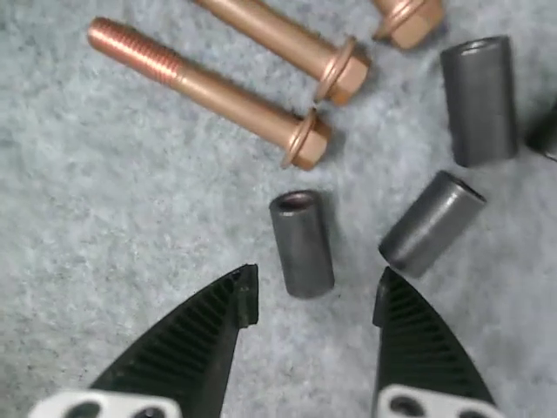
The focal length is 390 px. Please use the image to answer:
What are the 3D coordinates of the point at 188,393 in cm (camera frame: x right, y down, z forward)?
(-2.0, 3.7, 7.9)

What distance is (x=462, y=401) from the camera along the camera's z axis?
0.240ft

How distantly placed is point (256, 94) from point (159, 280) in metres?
0.081

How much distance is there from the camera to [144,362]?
0.086 metres

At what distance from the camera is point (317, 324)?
0.162 metres

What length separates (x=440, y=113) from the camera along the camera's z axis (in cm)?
12.6

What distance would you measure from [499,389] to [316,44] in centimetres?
16.8

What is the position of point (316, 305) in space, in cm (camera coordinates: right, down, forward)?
(1.2, 3.8, 15.8)

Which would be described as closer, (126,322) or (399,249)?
(399,249)

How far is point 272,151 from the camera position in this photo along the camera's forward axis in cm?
13.1

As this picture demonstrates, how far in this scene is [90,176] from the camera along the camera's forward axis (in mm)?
134

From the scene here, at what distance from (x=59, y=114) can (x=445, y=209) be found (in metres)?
0.125

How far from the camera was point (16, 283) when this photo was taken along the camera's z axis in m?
0.153

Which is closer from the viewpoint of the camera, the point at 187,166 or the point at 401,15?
the point at 401,15

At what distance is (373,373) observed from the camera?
0.172 meters

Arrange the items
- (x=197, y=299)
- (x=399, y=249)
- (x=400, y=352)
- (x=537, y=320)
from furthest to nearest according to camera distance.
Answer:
(x=537, y=320) > (x=399, y=249) > (x=197, y=299) > (x=400, y=352)

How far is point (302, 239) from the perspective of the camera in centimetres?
12.7

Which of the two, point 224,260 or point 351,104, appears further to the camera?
point 224,260

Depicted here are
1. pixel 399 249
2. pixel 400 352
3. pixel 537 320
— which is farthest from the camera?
pixel 537 320

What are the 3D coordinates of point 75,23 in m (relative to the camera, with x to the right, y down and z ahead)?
(-0.062, -0.054, 0.115)

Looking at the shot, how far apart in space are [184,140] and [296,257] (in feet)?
0.175

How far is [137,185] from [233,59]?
0.054 m

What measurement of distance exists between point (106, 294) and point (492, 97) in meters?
0.150
